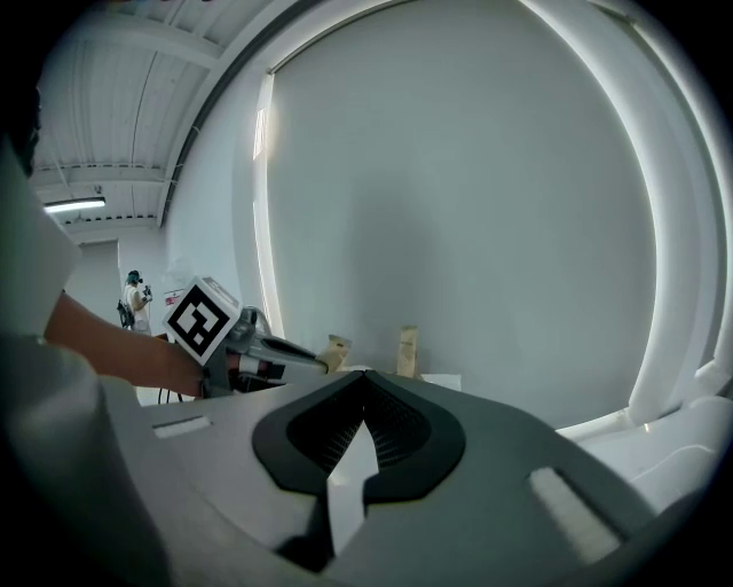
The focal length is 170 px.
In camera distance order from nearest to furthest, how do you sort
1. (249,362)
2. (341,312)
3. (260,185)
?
(249,362), (341,312), (260,185)

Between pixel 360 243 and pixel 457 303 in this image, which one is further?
pixel 360 243

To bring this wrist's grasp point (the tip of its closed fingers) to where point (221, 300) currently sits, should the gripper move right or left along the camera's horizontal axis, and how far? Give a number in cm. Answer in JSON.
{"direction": "left", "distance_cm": 13.2}

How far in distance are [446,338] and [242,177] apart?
101.2cm

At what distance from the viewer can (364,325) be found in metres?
0.556

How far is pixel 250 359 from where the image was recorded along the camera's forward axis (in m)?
0.156

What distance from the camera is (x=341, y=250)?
0.551 meters

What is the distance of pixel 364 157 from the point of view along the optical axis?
46.6 cm

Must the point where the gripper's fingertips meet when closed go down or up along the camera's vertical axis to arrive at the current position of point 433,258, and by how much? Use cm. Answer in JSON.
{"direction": "up", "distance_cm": 13.2}

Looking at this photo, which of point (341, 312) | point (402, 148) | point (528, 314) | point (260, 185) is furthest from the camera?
point (260, 185)

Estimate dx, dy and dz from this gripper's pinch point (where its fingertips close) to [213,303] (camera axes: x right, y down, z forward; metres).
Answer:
(-0.138, -0.039, 0.024)

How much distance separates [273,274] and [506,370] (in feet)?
3.072

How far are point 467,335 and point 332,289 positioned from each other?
1.458ft

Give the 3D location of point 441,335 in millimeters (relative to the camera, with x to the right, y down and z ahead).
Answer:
(206, 132, 458)

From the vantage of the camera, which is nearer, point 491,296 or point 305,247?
point 491,296

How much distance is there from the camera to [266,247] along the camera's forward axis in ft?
2.320

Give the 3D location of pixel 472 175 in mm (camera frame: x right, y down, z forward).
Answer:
(267, -289, 360)

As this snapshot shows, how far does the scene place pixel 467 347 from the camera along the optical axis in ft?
1.414

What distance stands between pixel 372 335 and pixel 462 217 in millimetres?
431

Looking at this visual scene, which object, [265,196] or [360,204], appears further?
[265,196]

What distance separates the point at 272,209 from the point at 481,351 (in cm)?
94.8

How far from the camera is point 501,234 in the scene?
0.358 metres

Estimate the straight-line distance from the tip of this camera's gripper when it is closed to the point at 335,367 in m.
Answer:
0.128

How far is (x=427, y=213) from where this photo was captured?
1.393ft

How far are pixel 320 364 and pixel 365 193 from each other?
1.567 feet

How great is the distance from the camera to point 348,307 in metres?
0.572

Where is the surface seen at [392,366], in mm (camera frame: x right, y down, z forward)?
(78, 254, 534)
